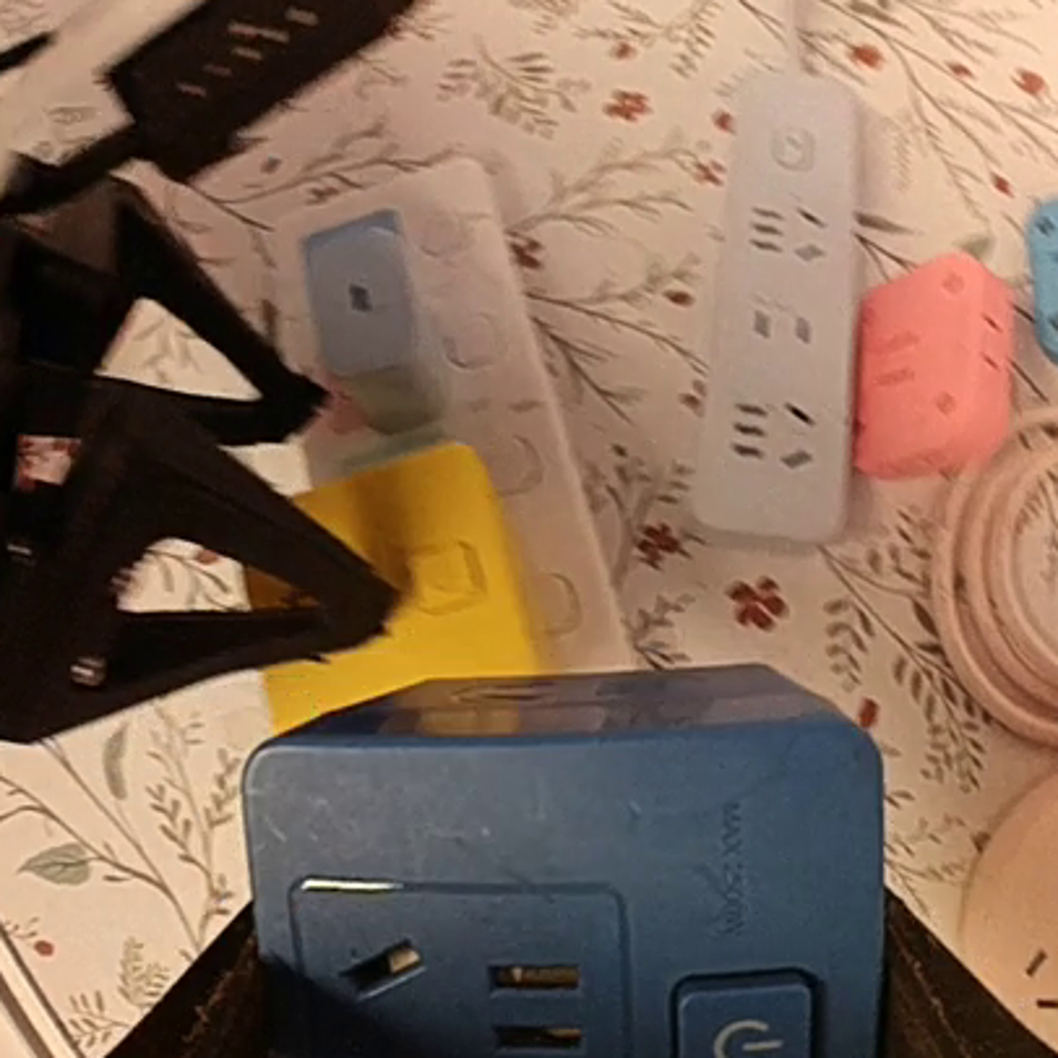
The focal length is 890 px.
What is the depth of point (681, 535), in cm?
27.2
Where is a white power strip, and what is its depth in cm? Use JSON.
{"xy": [772, 480], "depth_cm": 24.7}
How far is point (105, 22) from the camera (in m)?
0.110
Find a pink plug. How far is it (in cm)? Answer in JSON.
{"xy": [934, 376], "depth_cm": 23.6}
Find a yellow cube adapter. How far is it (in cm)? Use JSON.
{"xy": [418, 514], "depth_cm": 18.8}
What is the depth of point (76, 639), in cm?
12.7
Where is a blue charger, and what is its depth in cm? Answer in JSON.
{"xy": [592, 892], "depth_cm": 7.0}
